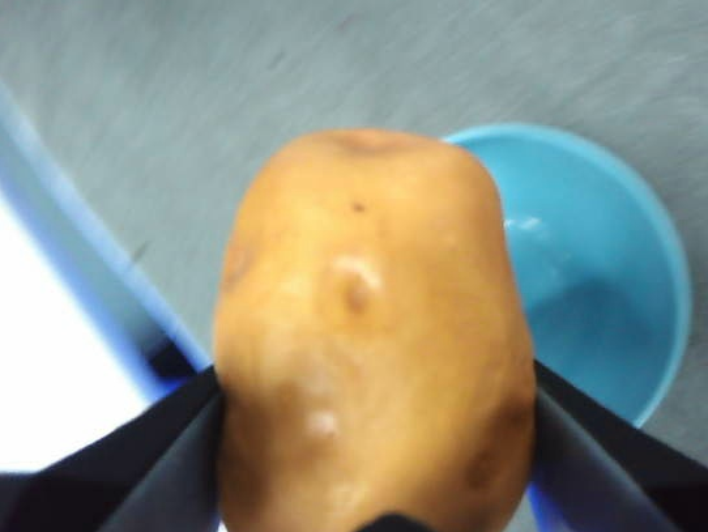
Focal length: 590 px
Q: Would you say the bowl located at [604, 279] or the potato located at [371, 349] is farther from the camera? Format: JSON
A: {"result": "bowl"}
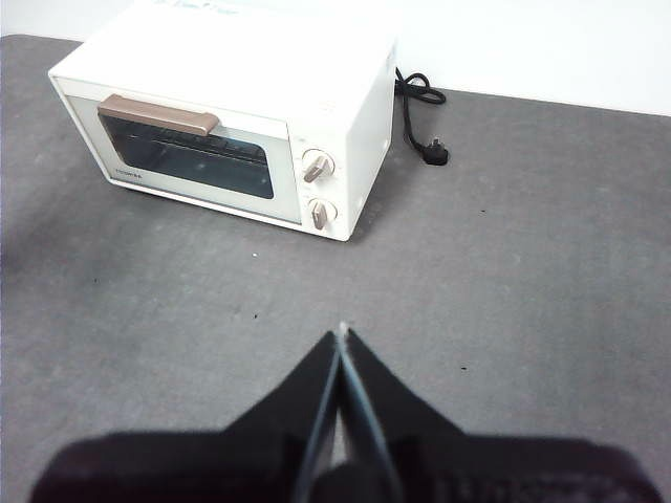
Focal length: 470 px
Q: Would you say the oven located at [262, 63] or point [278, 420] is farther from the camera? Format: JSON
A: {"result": "oven located at [262, 63]"}
